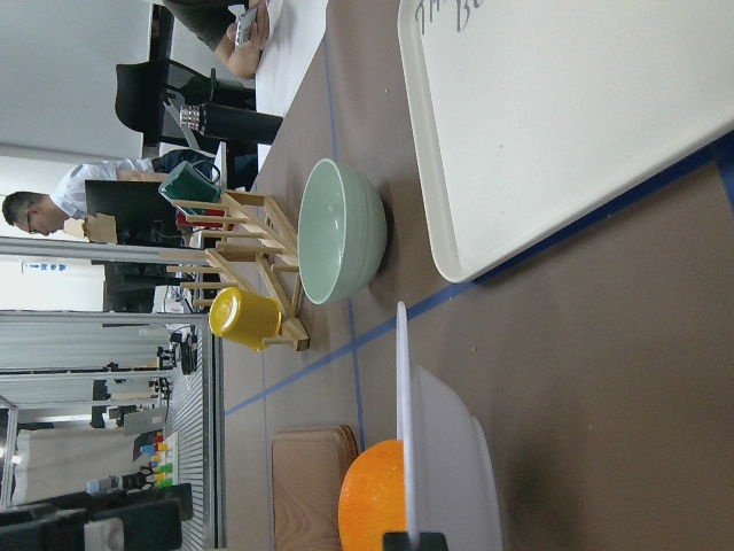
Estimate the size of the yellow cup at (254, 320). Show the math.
Real size ~ 9.3 cm
Opposite edges: (211, 306), (279, 329)
Apparent size = sqrt((279 - 211)**2 + (329 - 306)**2) = 72 px
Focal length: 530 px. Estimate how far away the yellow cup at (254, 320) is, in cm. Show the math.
Distance from the camera = focal length * real size / apparent size = 530 * 9.3 / 72 = 68.5 cm
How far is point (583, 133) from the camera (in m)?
0.28
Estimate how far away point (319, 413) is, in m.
0.64
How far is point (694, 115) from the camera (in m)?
0.22
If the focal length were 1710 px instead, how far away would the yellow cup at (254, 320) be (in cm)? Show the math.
Distance from the camera = focal length * real size / apparent size = 1710 * 9.3 / 72 = 220.9 cm
